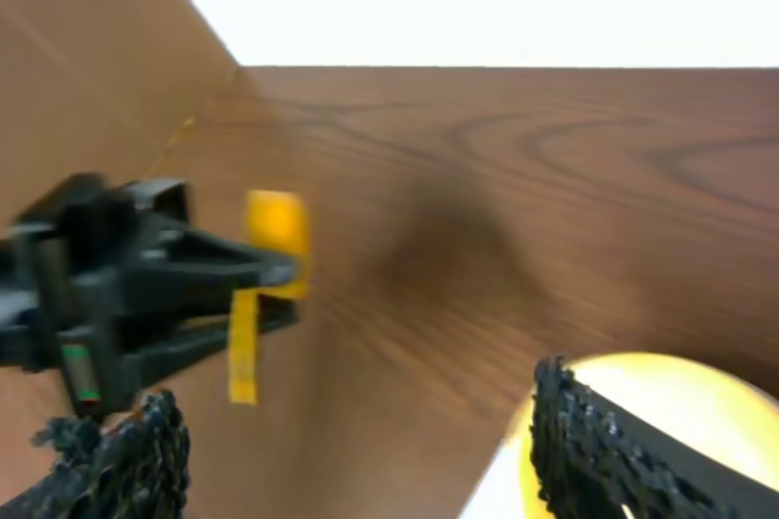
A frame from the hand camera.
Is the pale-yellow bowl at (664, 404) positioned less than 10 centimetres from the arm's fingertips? Nope.
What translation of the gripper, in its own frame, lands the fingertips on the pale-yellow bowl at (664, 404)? 15.4 centimetres to the right, 8.5 centimetres down, 10.2 centimetres forward.
